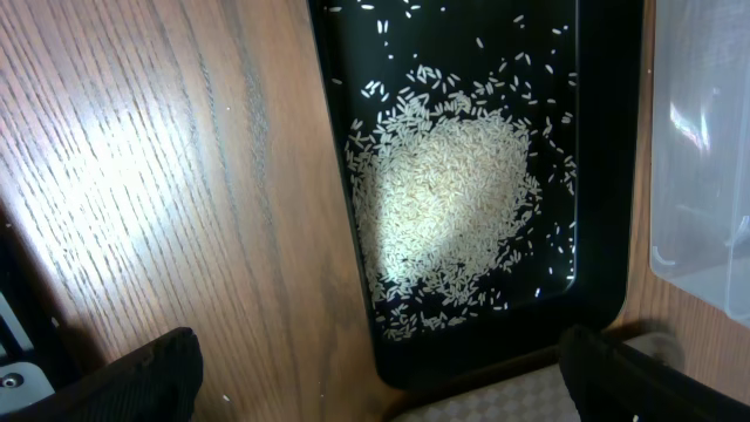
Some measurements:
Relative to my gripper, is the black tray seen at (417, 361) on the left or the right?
right
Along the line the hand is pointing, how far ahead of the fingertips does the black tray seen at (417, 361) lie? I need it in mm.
132
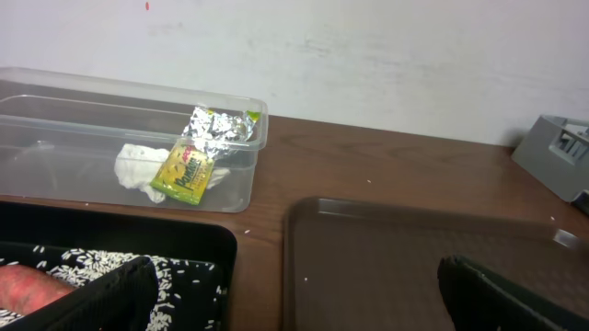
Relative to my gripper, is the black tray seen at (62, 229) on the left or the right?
left
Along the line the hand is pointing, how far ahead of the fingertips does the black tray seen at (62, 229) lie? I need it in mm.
141
